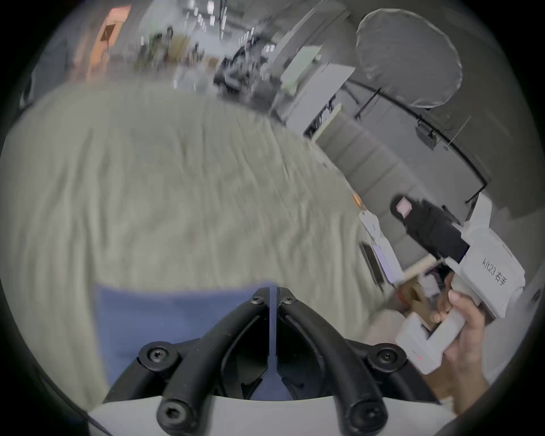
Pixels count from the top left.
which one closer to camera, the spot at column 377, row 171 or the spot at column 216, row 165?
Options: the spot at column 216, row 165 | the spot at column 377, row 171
the spot at column 216, row 165
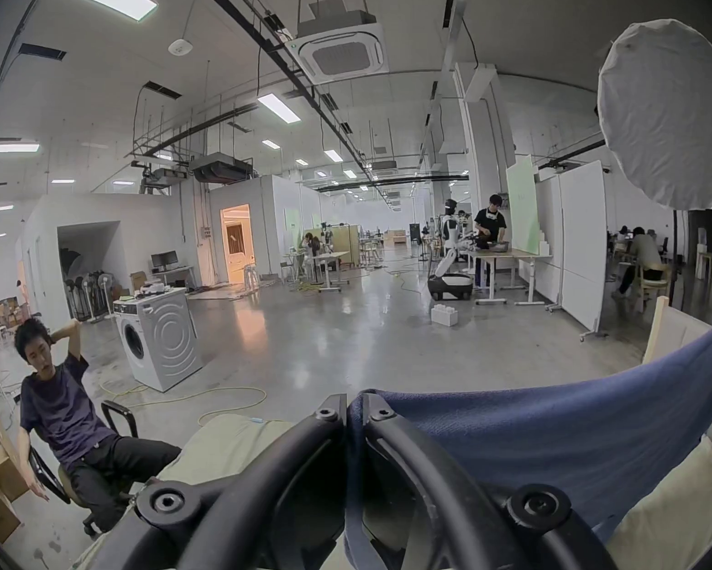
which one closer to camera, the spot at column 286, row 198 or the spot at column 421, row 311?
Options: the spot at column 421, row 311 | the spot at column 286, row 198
the spot at column 421, row 311
